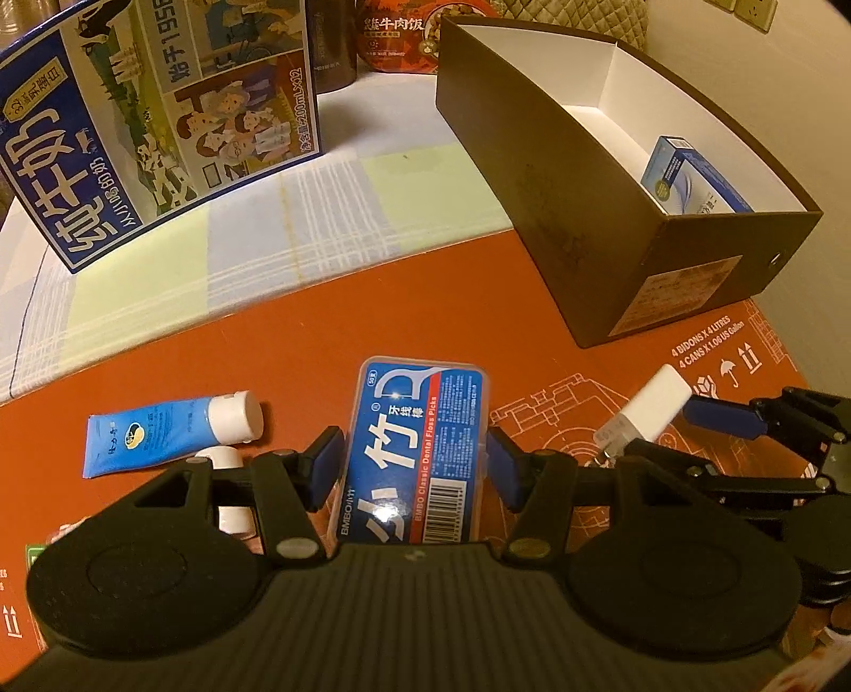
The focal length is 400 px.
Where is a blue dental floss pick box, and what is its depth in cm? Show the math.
Location: (418, 452)
Edge pixels: (348, 448), (479, 459)
Size in the image = √((479 − 348)² + (459 − 448)²) = 131 px
Real size ≈ 4.8 cm
Distance from the camera = focal length × real size ÷ size in the image = 400 × 4.8 ÷ 131 = 14.7 cm
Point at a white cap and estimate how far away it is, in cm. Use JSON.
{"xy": [236, 418], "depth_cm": 18.8}
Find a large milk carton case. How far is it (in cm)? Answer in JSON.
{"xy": [149, 127], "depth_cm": 22.5}
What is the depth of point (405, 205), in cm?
31.3
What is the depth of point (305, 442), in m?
0.211
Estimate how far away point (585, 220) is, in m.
0.211
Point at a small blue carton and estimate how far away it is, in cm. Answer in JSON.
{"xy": [692, 177], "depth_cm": 27.9}
